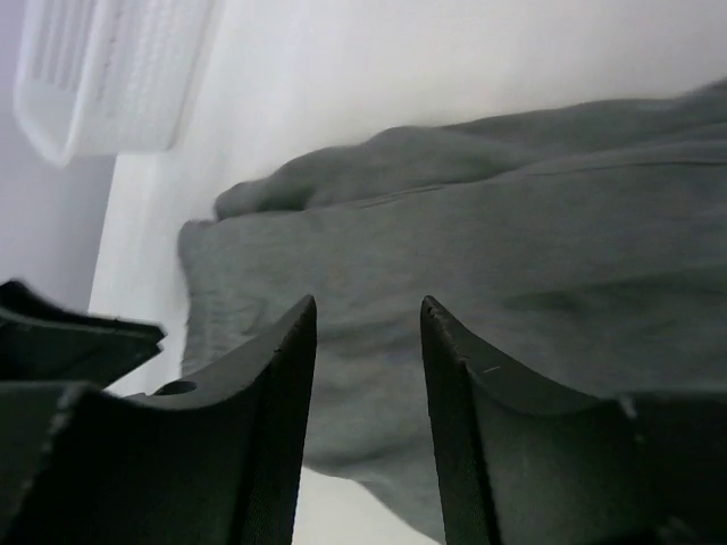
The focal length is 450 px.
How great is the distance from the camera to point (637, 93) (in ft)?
0.648

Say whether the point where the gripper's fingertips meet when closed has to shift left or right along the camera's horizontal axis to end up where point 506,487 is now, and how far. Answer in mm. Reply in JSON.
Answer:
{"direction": "right", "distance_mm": 26}

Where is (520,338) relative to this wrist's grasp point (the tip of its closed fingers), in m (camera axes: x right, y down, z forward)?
(0.075, 0.014, 0.066)

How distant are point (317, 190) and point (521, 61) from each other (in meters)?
0.144

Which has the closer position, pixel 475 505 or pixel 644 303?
pixel 475 505

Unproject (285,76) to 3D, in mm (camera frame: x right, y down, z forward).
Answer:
(-69, -166, 368)

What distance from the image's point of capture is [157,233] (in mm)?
498

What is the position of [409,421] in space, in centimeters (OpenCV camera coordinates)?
(2.3, 8.3, 25.3)

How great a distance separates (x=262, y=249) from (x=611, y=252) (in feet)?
0.705

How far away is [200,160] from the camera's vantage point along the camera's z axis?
449 millimetres

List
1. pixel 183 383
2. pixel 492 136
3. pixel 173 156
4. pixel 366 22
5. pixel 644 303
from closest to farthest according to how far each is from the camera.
pixel 183 383 → pixel 644 303 → pixel 492 136 → pixel 366 22 → pixel 173 156

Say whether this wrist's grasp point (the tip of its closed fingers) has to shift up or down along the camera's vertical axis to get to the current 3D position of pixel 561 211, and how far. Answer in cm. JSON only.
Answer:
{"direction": "up", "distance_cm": 4.6}

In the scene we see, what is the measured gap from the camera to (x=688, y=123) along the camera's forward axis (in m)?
0.175

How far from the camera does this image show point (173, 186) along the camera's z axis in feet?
1.579

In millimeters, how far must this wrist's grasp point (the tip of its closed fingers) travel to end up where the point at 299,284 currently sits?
155

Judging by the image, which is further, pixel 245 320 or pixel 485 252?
pixel 245 320

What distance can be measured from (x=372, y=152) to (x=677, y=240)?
0.166 m

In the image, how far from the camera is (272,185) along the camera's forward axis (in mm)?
318

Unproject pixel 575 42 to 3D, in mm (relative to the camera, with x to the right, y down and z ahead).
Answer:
(102, -115, 218)

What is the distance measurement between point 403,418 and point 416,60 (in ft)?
0.724

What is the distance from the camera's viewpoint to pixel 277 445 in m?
0.109

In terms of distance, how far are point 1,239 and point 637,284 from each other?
2.338 ft

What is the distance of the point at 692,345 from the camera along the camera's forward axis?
0.552 ft

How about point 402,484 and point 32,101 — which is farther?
point 32,101

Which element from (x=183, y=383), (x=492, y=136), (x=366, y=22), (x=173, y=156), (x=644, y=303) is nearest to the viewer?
(x=183, y=383)

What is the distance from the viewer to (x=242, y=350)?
11.1 centimetres

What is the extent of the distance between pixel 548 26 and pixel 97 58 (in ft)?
1.190
